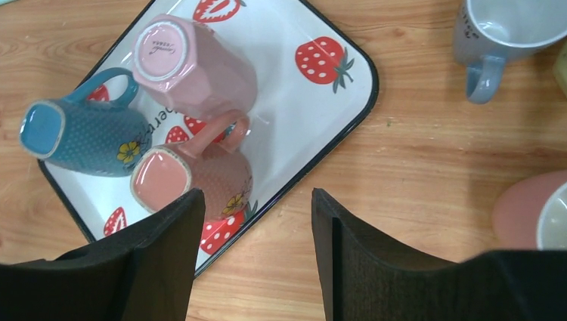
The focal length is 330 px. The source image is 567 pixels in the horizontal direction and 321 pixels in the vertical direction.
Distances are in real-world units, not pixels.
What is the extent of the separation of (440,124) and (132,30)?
34.5 centimetres

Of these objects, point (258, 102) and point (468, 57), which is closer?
point (468, 57)

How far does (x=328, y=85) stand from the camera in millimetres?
322

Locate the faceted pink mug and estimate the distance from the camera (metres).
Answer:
[194,66], 0.239 metres

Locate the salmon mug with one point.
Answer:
(194, 182)

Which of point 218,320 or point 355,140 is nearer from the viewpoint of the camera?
point 355,140

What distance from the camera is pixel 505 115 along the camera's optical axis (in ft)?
0.948

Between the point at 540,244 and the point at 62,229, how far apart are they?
1.537ft

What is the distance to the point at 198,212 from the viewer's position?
13.4 cm

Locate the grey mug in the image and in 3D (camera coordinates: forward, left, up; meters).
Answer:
(520, 11), at (0.263, -0.189, 0.119)

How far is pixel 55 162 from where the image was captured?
0.284 metres

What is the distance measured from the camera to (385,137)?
311 mm

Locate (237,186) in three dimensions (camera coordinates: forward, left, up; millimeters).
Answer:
(301, 43, -24)

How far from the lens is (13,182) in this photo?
416 millimetres

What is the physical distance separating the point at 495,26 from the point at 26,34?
559 mm

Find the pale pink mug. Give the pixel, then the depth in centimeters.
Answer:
(543,216), 18.9 centimeters

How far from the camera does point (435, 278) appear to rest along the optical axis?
4.5 cm

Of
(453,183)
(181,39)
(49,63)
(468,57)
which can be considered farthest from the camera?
(49,63)

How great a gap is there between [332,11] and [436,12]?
0.098 meters

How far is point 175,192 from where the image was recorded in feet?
0.793

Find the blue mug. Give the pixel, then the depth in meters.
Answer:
[81, 132], 0.280 meters

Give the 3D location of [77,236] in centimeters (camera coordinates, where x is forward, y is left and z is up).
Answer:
(38.6, 25.2, -9.3)
